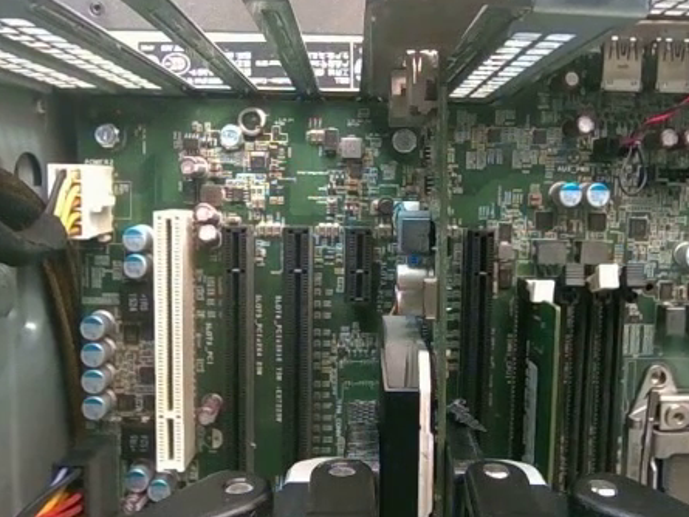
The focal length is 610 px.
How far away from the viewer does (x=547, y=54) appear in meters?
0.13

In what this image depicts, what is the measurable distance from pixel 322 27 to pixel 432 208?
0.07m

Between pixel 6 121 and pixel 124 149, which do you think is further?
pixel 124 149

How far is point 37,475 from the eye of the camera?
203 millimetres

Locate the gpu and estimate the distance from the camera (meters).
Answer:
(401, 426), 0.123 meters

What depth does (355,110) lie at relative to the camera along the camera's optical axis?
0.21m

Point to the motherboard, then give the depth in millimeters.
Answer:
(350, 390), 217 millimeters

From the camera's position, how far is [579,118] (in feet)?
0.65

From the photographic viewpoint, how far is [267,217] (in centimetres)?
21.1

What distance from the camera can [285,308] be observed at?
21.3 cm

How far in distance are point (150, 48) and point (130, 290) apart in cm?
9.4

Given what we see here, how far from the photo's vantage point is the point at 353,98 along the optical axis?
205 mm

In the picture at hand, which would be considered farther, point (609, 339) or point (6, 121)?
point (609, 339)

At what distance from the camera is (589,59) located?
19.2cm

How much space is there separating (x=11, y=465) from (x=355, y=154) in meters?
0.14

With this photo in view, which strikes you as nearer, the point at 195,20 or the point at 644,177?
the point at 195,20

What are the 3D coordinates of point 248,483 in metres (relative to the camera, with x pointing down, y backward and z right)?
(0.037, -0.103, -0.016)

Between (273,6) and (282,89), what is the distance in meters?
0.09

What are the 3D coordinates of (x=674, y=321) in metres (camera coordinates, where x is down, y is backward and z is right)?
(0.022, -0.210, 0.117)
